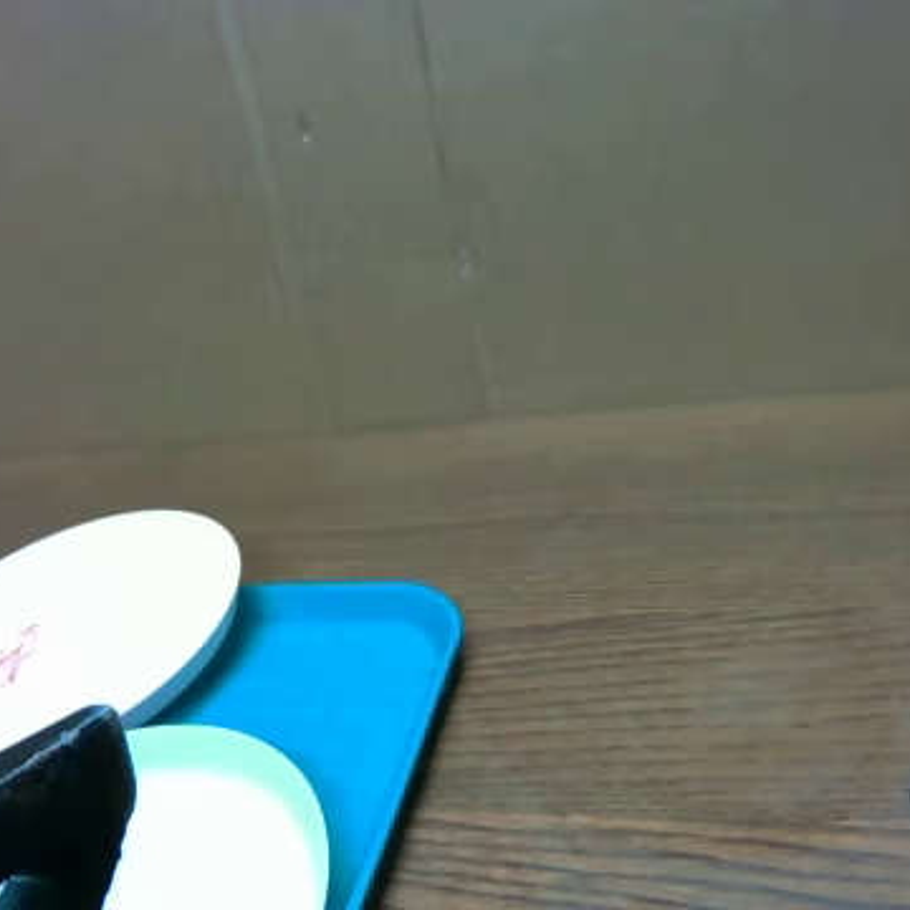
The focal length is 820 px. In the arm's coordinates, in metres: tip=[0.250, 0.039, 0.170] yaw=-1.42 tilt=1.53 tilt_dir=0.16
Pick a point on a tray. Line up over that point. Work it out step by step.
Tray: at (403, 643)
Spot straight below the gripper: below the picture
Error right in the picture ~ -0.088 m
Error up in the picture ~ 0.247 m
Picture right, in the arm's axes = (cos(yaw), sin(yaw)) = (cos(-1.42), sin(-1.42)) = (0.150, -0.989)
Picture up, in the arm's axes = (-sin(yaw), cos(yaw)) = (0.989, 0.150)
Move = error right * picture right + error up * picture up = -0.088 * (0.150, -0.989) + 0.247 * (0.989, 0.150) = (0.231, 0.124) m
Goal = tip + move = (0.250, 0.039) + (0.231, 0.124) = (0.481, 0.163) m
Distance to move = sqrt(0.231**2 + 0.124**2) = 0.262 m
Already lined up (within 0.02 m)? 0.262 >= 0.02, so no
